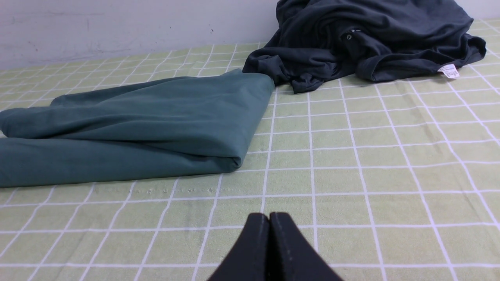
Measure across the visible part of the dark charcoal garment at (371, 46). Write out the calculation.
Actual span ≈ 32.8 cm
Edges: (264, 46), (484, 46)
Apparent span = 484 - 264 = 220 px
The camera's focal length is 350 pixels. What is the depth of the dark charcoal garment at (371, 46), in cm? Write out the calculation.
Depth = focal length × actual span / apparent span = 350 × 32.8 / 220 = 52.2 cm
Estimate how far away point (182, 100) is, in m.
0.451
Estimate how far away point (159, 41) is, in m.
0.771
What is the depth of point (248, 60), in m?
0.541
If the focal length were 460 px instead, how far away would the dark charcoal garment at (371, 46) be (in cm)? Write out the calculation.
Depth = focal length × actual span / apparent span = 460 × 32.8 / 220 = 68.6 cm
